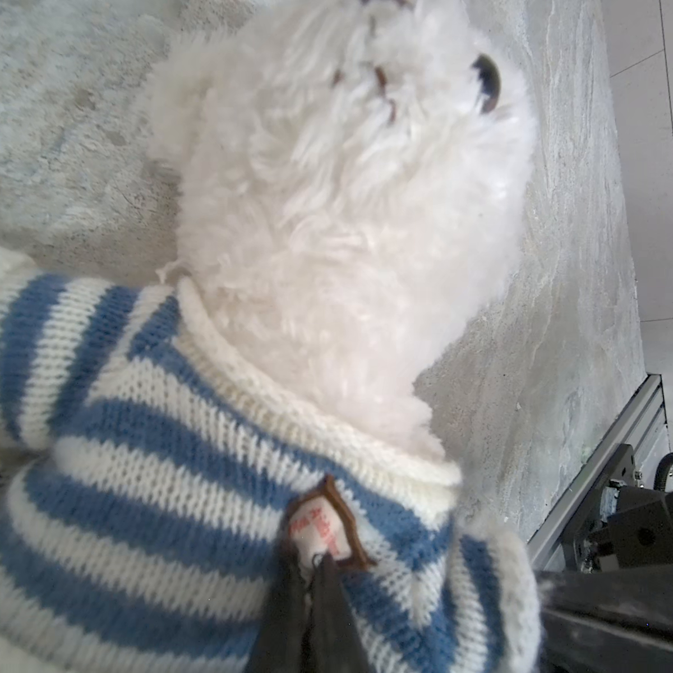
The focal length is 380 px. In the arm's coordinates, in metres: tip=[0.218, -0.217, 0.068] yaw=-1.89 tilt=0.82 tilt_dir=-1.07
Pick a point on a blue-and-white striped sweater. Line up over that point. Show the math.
Blue-and-white striped sweater: pixel (135, 466)
Where the gripper would land: (203, 513)
Offset right in the image ≈ -0.039 m
Offset up in the image ≈ 0.029 m
Image right, in the arm's axes = (cos(yaw), sin(yaw)) = (cos(-1.89), sin(-1.89)) = (-0.314, -0.949)
Image up, in the arm's axes = (-sin(yaw), cos(yaw)) = (0.949, -0.314)
Move = offset right * image right + offset up * image up = -0.039 * (-0.314, -0.949) + 0.029 * (0.949, -0.314) = (0.040, 0.028) m
Target = tip + move = (0.218, -0.217) + (0.040, 0.028) = (0.258, -0.189) m
Length of the move = sqrt(0.040^2 + 0.028^2) = 0.049 m
Lined up before the move (within 0.02 m)? 0.049 >= 0.02, so no
